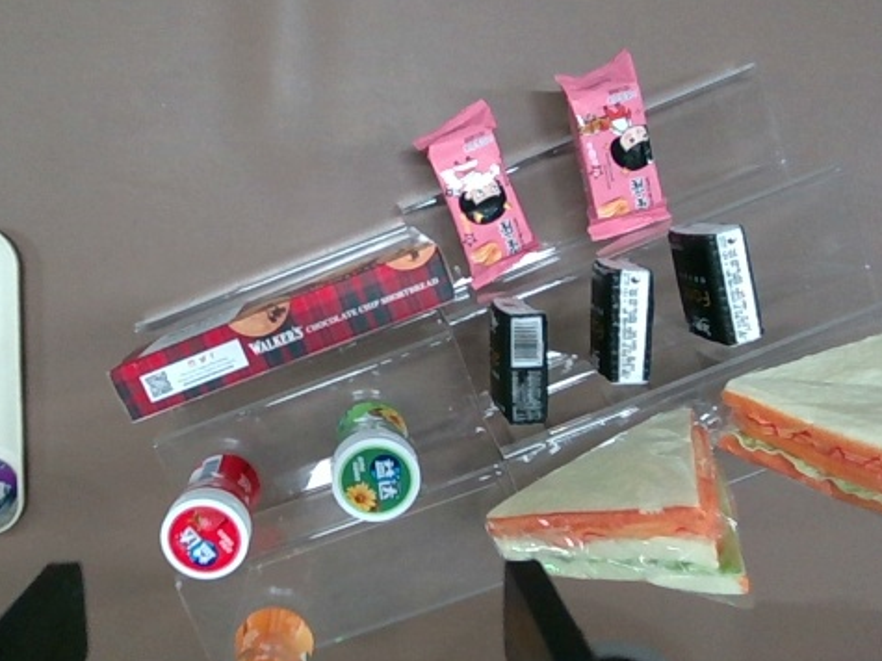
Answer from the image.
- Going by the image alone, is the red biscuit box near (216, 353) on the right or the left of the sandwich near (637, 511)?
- left
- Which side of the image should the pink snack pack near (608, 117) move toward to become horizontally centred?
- left
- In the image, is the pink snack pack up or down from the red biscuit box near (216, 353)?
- up
